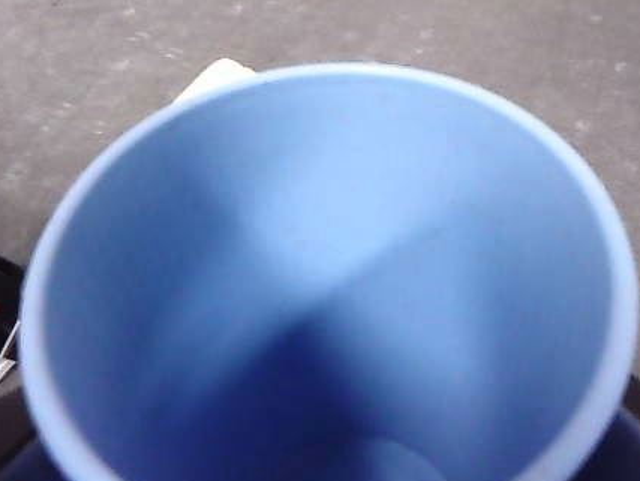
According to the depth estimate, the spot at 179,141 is 4.0 inches from the camera.
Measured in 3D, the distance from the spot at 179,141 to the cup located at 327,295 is 1.9 inches.
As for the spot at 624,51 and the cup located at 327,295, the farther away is the spot at 624,51.
